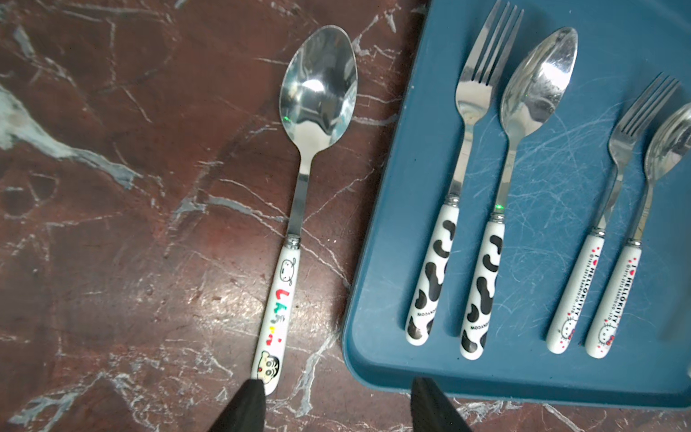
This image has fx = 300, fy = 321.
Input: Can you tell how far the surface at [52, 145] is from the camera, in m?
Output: About 0.13 m.
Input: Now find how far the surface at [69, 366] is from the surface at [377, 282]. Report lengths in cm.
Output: About 16 cm.
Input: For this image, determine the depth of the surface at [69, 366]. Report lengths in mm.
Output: It's roughly 147 mm from the lens.
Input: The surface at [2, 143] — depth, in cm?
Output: Estimated at 12 cm.
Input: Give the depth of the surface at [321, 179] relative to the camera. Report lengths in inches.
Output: Estimated at 7 in.
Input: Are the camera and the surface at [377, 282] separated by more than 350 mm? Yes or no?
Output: No
